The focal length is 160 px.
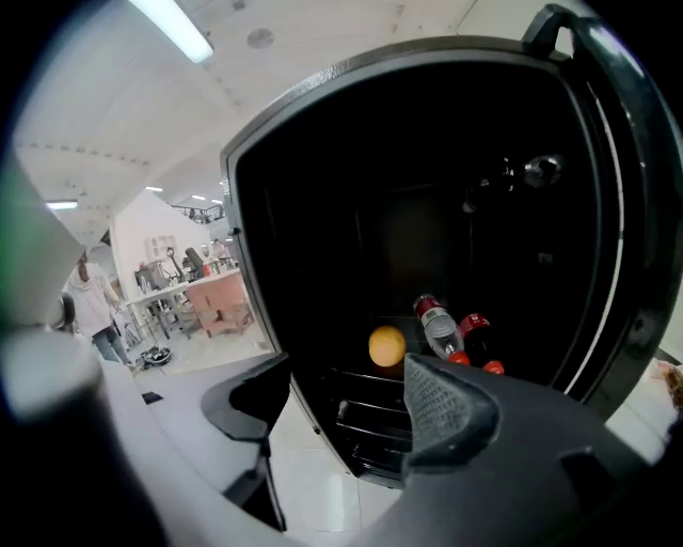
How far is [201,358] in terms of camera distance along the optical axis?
1.502 metres

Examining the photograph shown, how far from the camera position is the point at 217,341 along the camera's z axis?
1.834m

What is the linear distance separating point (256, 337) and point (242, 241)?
83.45 inches

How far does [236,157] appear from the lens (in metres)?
0.159

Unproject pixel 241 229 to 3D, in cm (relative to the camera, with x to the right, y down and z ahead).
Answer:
(-12.9, -5.9, 18.2)

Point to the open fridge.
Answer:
(299, 234)

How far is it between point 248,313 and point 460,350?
8.565ft

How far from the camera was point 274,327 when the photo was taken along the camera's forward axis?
212 mm

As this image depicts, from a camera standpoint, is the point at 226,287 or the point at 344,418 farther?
the point at 226,287

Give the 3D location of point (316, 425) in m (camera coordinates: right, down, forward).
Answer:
(-0.056, 0.311, 0.262)

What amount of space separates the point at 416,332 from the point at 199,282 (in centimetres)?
249.1

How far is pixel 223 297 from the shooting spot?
1.739 metres

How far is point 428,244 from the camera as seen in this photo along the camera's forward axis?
379 millimetres

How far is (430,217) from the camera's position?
35.9 centimetres

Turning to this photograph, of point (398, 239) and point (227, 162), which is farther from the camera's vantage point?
point (398, 239)

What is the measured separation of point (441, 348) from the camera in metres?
0.275

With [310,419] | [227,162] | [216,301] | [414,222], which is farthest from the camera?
[216,301]

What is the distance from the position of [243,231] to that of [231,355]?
6.792 ft
